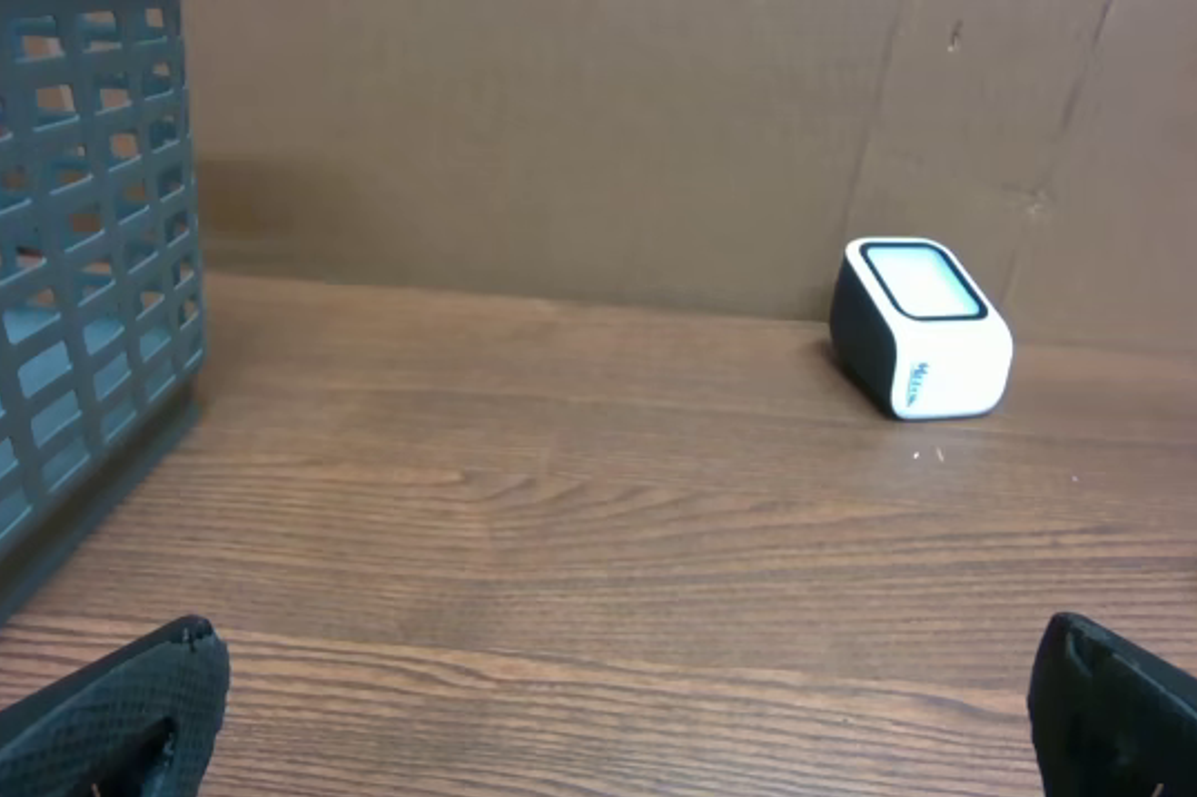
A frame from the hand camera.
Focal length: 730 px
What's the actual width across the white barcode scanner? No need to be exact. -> 12 cm
